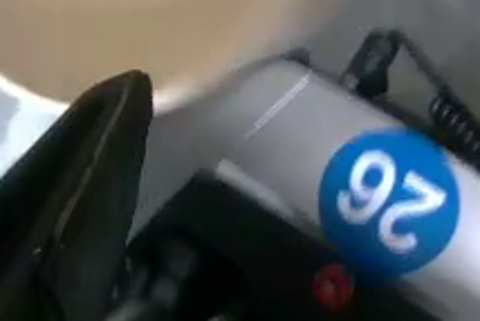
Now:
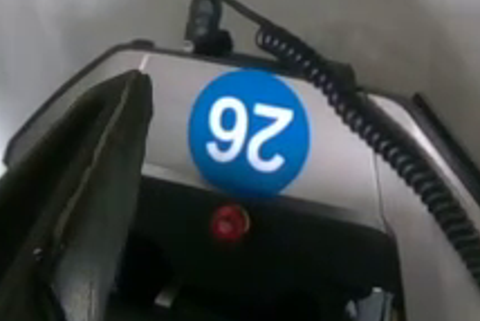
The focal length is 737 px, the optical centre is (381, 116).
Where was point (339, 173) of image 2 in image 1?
[472, 278]
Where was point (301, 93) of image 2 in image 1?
[462, 179]
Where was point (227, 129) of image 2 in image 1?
[367, 187]
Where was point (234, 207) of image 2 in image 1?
[342, 269]
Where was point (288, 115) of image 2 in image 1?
[439, 197]
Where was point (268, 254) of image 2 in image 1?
out of view
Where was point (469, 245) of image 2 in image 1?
out of view
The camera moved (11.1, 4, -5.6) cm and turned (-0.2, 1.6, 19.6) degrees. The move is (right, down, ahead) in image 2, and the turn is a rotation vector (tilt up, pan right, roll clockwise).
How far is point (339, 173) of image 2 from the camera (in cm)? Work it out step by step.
Match in image 1: (472, 278)
Lens distortion: small
Without the rotation = (472, 278) rotated by (0.2, -1.6, -19.6) degrees = (500, 238)
Disparity in x = 500 - 339 = 161 px
Pixels from centre = 500 - 381 = 119 px
Depth = (focal length · move right - pixels from centre · move ahead) / disparity = (737 · 11.1 - 119 · (-5.6)) / 161 = (8180.7 - (-666.4)) / 161 = 8847.1 / 161 = 55.0 cm
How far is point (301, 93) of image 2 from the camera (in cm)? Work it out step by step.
Match in image 1: (462, 179)
Lens distortion: small
Without the rotation = (462, 179) rotated by (0.2, -1.6, -19.6) degrees = (458, 149)
Disparity in x = 458 - 301 = 157 px
Pixels from centre = 458 - 381 = 77 px
Depth = (focal length · move right - pixels from centre · move ahead) / disparity = (737 · 11.1 - 77 · (-5.6)) / 157 = (8180.7 - (-431.2)) / 157 = 8611.9 / 157 = 54.9 cm
